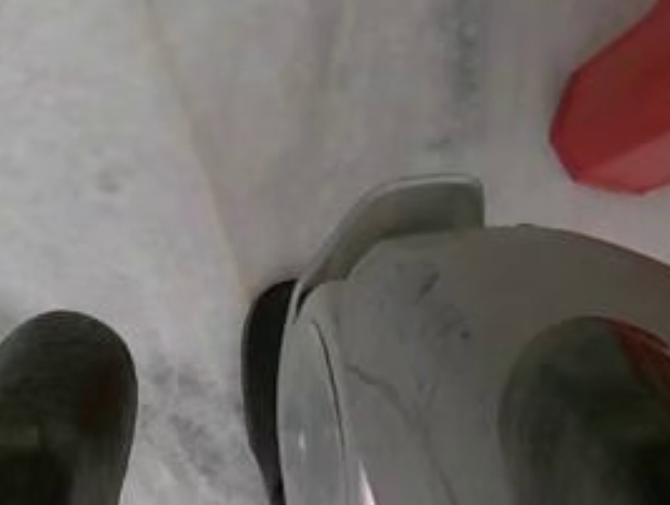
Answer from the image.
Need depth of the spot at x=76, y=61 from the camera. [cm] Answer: ~61 centimetres
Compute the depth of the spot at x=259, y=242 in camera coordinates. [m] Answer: ~0.61 metres
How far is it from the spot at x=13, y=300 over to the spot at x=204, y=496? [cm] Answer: ~16 centimetres
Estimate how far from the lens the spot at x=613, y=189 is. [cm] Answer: ~62 centimetres
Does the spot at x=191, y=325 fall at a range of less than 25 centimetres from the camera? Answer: No
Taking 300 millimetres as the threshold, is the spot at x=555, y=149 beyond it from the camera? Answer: Yes
